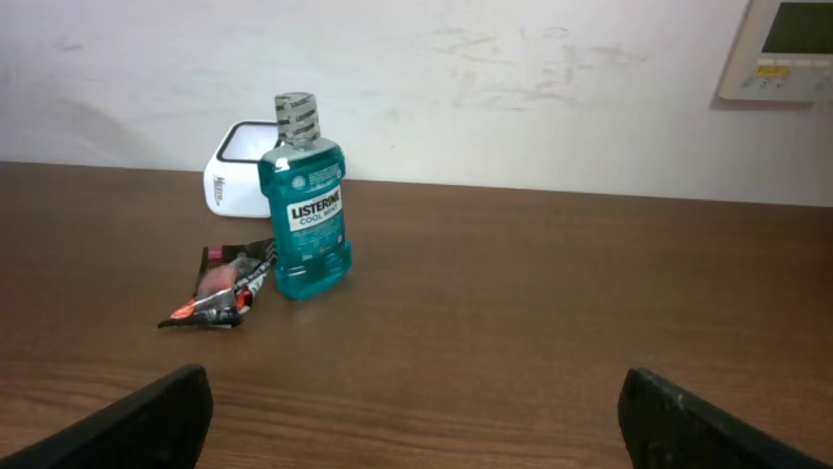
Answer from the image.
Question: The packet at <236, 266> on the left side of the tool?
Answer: yes

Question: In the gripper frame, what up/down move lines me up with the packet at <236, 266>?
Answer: 11.5 centimetres down

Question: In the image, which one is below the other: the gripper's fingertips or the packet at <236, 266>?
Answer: the gripper's fingertips

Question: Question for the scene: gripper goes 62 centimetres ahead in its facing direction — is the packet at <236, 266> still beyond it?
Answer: no

